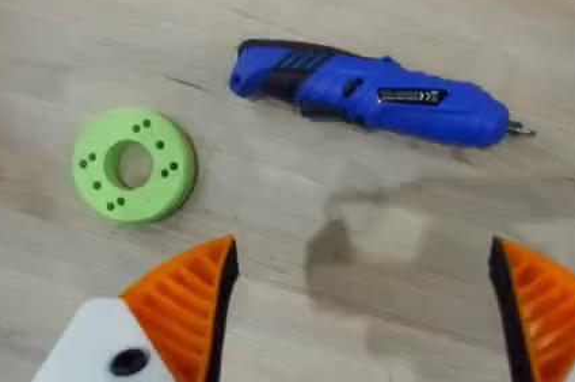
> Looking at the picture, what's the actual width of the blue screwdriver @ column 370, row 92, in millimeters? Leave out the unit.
52
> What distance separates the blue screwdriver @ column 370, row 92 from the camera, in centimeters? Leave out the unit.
34.9
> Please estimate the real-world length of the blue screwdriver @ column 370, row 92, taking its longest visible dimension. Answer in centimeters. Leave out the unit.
20.2
